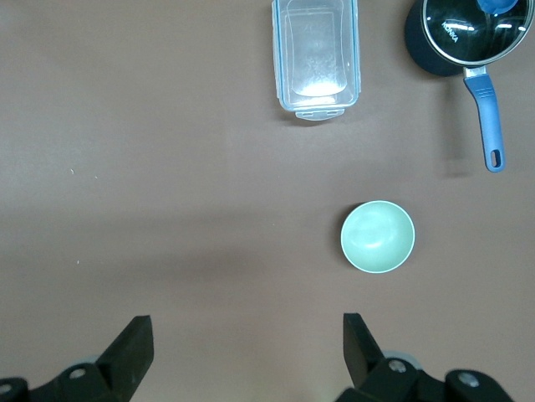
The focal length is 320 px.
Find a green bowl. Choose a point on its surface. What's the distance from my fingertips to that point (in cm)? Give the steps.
Where the fingertips would meet: pixel (248, 320), depth: about 16.4 cm
Green bowl: pixel (378, 230), depth: about 63.0 cm
Ahead = object depth - fingertip depth = 63.0 - 16.4 = 46.6 cm
Right of the fingertips: about 22.3 cm
Down from the fingertips: about -0.4 cm
Distance = sqrt(ahead^2 + right^2 + down^2) = sqrt(46.6^2 + 22.3^2 + (-0.4)^2) = 51.7 cm
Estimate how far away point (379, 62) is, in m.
0.594
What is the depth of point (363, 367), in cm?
11.6
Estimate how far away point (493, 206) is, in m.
0.624
